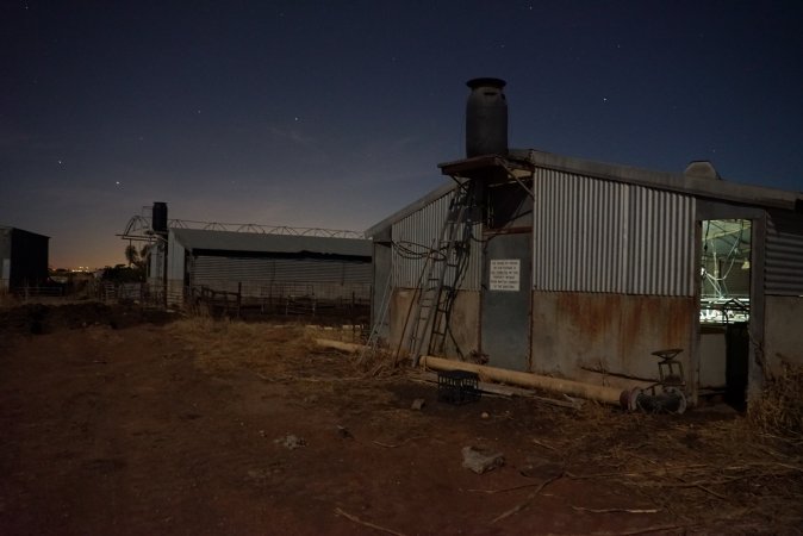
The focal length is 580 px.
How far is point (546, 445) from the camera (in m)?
7.883
